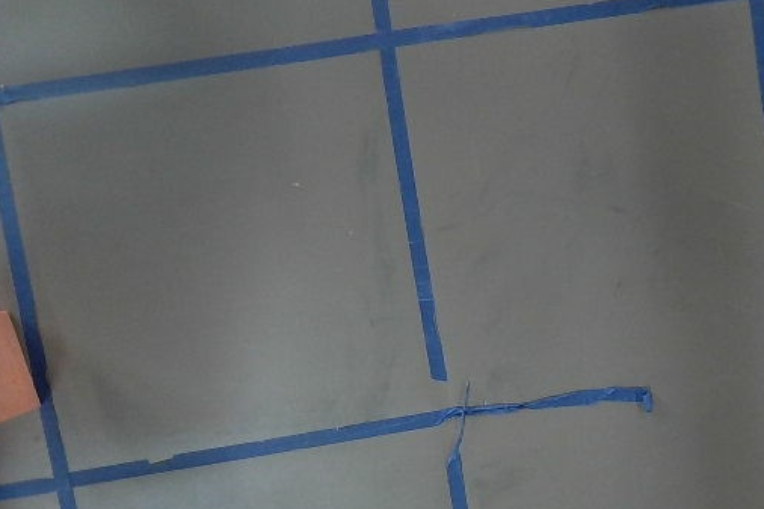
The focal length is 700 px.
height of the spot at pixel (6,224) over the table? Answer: It's 0.000 metres up.
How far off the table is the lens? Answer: It's 0.447 metres up.
